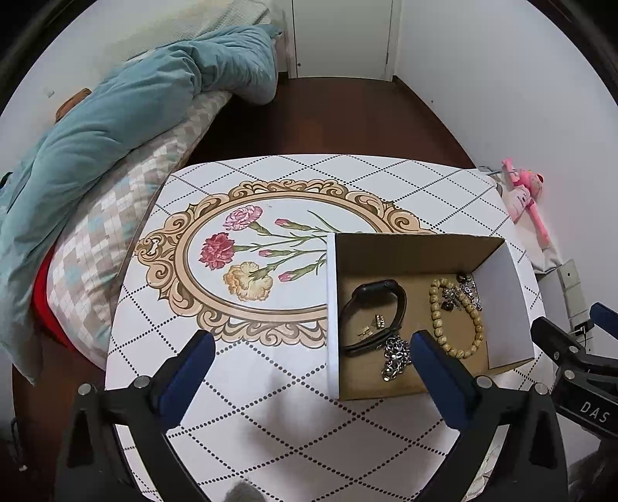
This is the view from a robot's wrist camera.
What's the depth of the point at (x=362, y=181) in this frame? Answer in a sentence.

Judging by eye, the point at (x=362, y=181) is 0.298m from the camera.

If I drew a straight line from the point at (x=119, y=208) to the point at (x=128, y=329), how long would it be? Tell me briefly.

Straight-line distance, the point at (x=119, y=208) to the point at (x=128, y=329): 0.200m.

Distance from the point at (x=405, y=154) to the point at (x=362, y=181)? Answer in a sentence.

The point at (x=362, y=181) and the point at (x=405, y=154) sit about 0.930m from each other.

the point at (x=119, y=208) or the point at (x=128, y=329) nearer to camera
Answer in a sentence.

The nearer to the camera, of the point at (x=119, y=208) and the point at (x=128, y=329), is the point at (x=128, y=329).

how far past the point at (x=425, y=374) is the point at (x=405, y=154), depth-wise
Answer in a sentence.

The depth gap between the point at (x=425, y=374) and the farther point at (x=405, y=154) is 0.933m.

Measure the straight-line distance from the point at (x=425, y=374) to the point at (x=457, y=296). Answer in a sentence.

Measured point to point, the point at (x=425, y=374) and the point at (x=457, y=296) are 0.159m apart.

